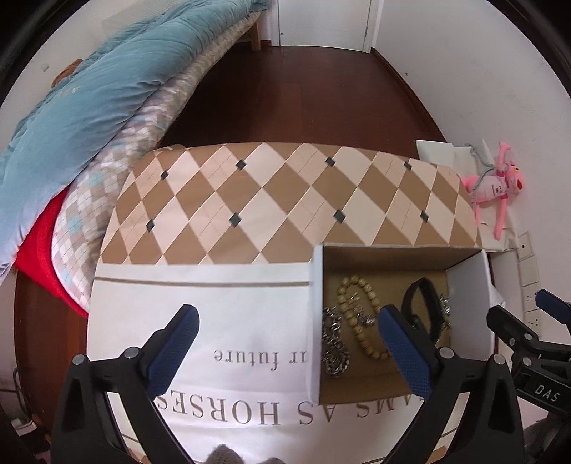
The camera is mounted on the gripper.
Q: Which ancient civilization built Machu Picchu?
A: The Inca
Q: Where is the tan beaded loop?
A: It is inside the open box, next to a black curved item.
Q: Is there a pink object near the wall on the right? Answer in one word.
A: Yes
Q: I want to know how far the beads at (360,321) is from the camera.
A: 20.2 cm
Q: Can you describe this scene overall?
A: A robot gripper's dark fingers reach over a surface with a diamond pattern and a white section with lettering. An open box holding beaded items sits on it. A bed with blue and printed bedding is at the left, and the floor is dark reddish brown.
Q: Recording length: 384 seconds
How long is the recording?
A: The recording is 384 seconds long.
